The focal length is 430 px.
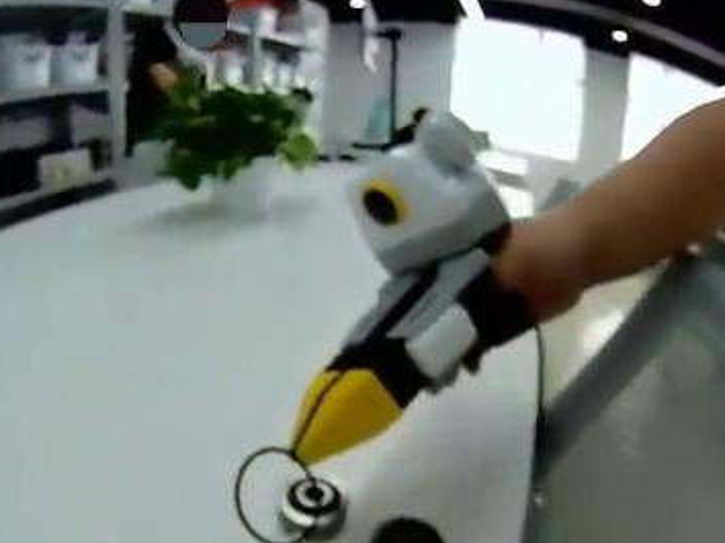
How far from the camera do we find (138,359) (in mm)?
360

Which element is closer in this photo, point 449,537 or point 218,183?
point 449,537

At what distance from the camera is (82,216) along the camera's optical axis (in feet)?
3.048

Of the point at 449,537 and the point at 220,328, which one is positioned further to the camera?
the point at 220,328

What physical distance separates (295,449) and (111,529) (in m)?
0.133

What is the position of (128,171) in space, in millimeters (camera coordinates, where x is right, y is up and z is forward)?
(-1284, 634, 2191)

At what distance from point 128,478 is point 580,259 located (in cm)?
32.8

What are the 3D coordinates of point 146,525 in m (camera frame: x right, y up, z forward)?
(-0.123, -0.143, 0.197)

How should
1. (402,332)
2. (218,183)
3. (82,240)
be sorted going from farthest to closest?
(218,183) → (82,240) → (402,332)

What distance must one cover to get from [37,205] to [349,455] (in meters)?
2.596

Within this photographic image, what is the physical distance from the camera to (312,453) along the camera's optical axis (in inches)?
6.93

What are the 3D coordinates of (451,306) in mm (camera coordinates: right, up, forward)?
(41, -15, 198)

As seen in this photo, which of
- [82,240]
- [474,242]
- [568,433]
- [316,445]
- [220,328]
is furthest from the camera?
[82,240]

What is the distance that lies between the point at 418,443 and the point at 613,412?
0.159 metres

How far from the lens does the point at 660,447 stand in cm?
22.8

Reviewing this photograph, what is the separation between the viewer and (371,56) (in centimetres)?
195.9

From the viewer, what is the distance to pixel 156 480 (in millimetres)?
231

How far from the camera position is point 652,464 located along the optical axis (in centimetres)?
22.7

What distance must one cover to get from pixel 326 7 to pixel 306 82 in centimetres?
123.3

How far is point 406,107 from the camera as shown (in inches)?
187.56

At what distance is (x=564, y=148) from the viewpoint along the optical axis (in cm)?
434.7

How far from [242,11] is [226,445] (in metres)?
3.594

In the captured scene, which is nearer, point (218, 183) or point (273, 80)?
point (218, 183)
